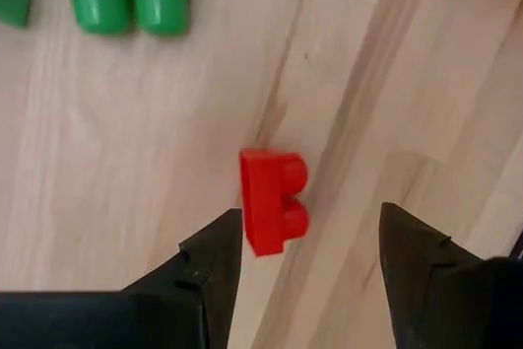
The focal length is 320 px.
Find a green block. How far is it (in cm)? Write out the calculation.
Location: (163, 12)
Opposite edges: (136, 15), (188, 15)
Span in pixels = 188 - 136 = 52 px
Real span: about 2.8 cm
Depth = focal length * real span / span in pixels = 320 * 2.8 / 52 = 17.2 cm
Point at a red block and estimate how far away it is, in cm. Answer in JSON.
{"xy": [272, 171], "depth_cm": 19.2}
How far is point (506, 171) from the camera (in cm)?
24.8
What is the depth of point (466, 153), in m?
0.240
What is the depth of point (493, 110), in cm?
23.4
